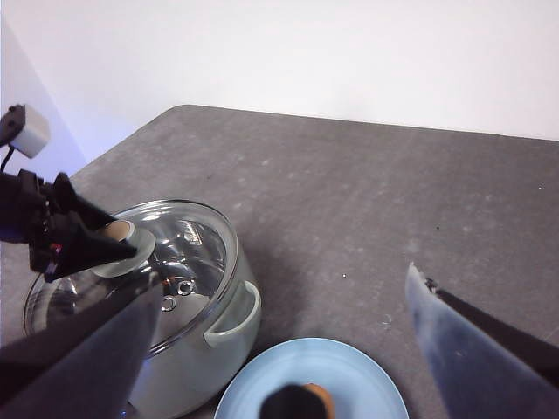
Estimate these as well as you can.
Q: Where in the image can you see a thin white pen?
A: not in this picture
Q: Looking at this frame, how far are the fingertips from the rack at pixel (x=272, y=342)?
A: not found
